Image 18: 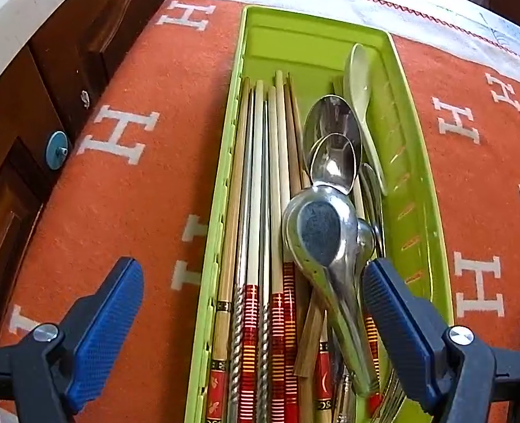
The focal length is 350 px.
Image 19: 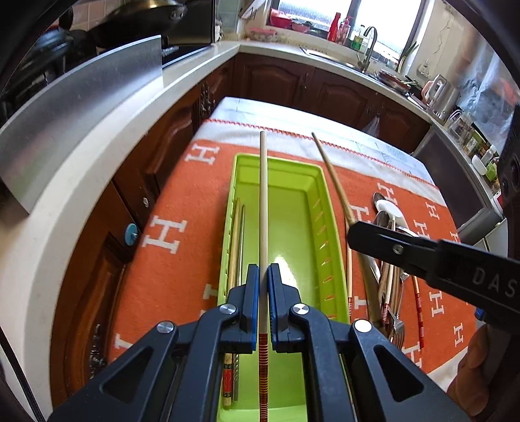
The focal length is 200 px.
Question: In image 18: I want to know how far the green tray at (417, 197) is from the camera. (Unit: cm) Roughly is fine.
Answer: 19 centimetres

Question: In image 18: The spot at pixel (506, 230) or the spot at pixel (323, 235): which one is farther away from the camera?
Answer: the spot at pixel (506, 230)

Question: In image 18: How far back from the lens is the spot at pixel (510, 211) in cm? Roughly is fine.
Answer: 23 centimetres

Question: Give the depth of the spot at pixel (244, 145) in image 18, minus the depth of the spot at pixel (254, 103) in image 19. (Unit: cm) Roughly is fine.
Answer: -23 centimetres

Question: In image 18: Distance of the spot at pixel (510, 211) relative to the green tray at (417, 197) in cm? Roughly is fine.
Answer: 13 centimetres

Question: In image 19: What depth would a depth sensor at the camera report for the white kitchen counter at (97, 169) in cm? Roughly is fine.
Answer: 15 centimetres

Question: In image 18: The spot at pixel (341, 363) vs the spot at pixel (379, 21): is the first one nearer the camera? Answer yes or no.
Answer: yes

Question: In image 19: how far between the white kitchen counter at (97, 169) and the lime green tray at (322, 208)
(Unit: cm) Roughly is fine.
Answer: 26 centimetres

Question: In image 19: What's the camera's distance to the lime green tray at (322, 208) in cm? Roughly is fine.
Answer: 24 centimetres

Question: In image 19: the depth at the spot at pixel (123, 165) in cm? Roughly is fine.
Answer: 22 centimetres

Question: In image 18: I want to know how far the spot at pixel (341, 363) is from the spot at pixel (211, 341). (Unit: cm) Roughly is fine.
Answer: 7 centimetres

